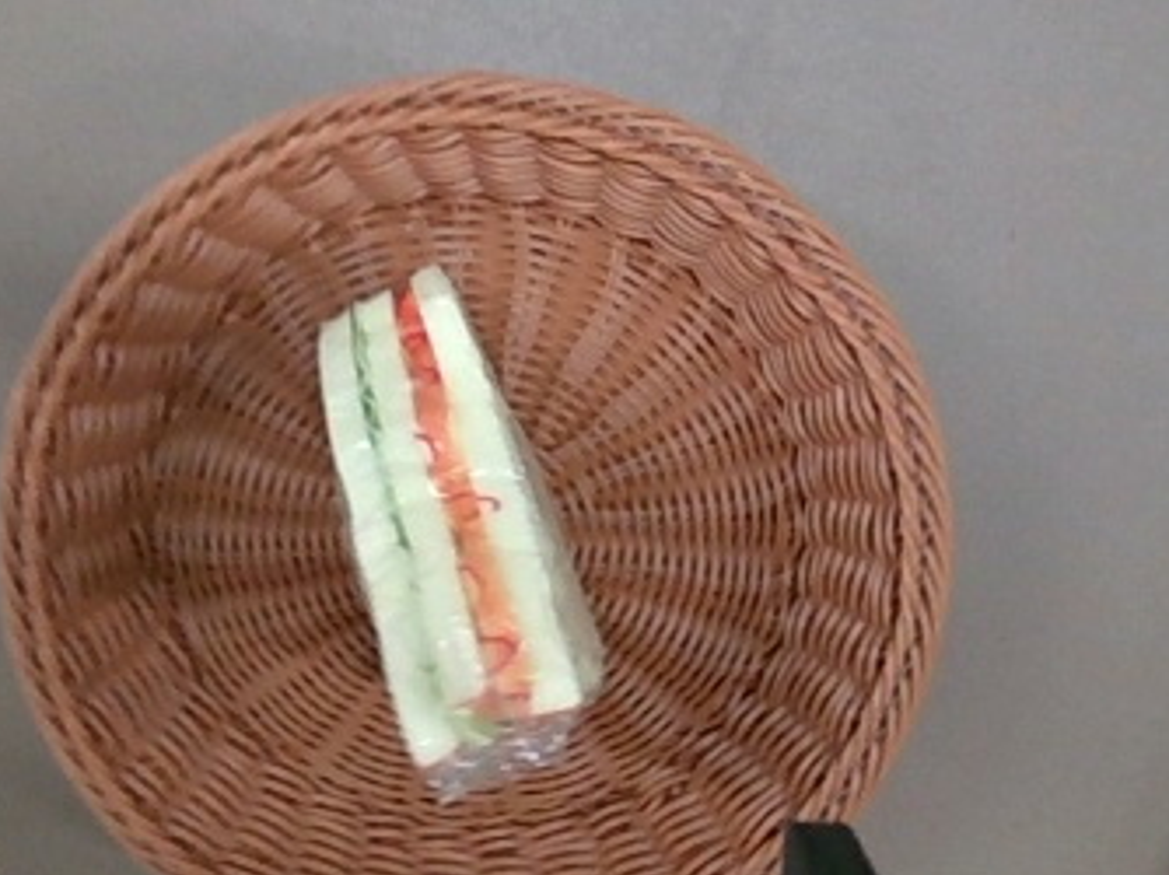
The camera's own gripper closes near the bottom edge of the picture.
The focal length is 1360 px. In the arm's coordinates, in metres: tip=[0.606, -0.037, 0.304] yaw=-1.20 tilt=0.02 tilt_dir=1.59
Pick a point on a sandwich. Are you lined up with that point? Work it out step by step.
Sandwich: at (453, 533)
Going straight down, the gripper lands at: (458, 471)
Error right in the image: about -0.001 m
Error up in the image: about -0.016 m
Image right, in the arm's axes = (cos(yaw), sin(yaw)) = (cos(-1.20), sin(-1.20)) = (0.362, -0.932)
Image up, in the arm's axes = (-sin(yaw), cos(yaw)) = (0.932, 0.362)
Move = error right * image right + error up * image up = -0.001 * (0.362, -0.932) + (-0.016) * (0.932, 0.362) = (-0.015, -0.005) m
Target = tip + move = (0.606, -0.037) + (-0.015, -0.005) = (0.591, -0.042) m
Length of the move = sqrt((-0.015)^2 + (-0.005)^2) = 0.016 m
Lined up (within 0.02 m)? 0.016 < 0.02, so yes
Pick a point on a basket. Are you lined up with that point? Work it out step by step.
Basket: at (764, 596)
Going straight down, the gripper lands at: (458, 471)
Error right in the image: about 0.100 m
Error up in the image: about -0.060 m
Image right, in the arm's axes = (cos(yaw), sin(yaw)) = (cos(-1.20), sin(-1.20)) = (0.362, -0.932)
Image up, in the arm's axes = (-sin(yaw), cos(yaw)) = (0.932, 0.362)
Move = error right * image right + error up * image up = 0.100 * (0.362, -0.932) + (-0.060) * (0.932, 0.362) = (-0.020, -0.115) m
Target = tip + move = (0.606, -0.037) + (-0.020, -0.115) = (0.586, -0.152) m
Length of the move = sqrt((-0.020)^2 + (-0.115)^2) = 0.117 m
Lined up (within 0.02 m)? 0.117 >= 0.02, so no
